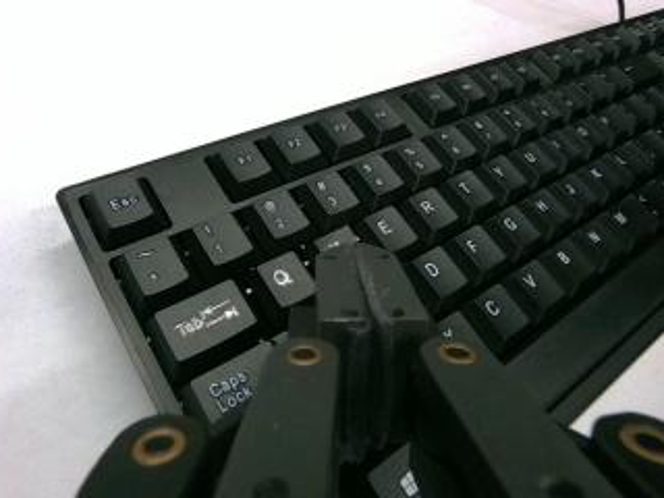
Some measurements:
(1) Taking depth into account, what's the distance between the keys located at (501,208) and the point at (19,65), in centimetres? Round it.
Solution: The vector from the keys located at (501,208) to the point at (19,65) has a length of 19 centimetres.
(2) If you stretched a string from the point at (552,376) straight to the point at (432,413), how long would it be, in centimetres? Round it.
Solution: The estimated distance from the point at (432,413) to the point at (552,376) is 8 centimetres.
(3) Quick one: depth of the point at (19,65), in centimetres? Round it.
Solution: The range from the camera to the point at (19,65) is 17 centimetres.
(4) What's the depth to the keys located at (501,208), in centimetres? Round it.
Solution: The z-distance from the camera to the keys located at (501,208) is 16 centimetres.
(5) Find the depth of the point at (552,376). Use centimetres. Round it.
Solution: In this image, the depth of the point at (552,376) is roughly 13 centimetres.
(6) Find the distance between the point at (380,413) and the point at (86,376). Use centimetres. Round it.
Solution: The Euclidean distance from the point at (380,413) to the point at (86,376) measures 8 centimetres.
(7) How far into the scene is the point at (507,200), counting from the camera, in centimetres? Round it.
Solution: From the look of it, the point at (507,200) is 16 centimetres from the camera.
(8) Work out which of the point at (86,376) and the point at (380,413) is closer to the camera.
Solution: Comparing the point at (86,376) and the point at (380,413), the smaller distance from the camera belongs to the point at (380,413).
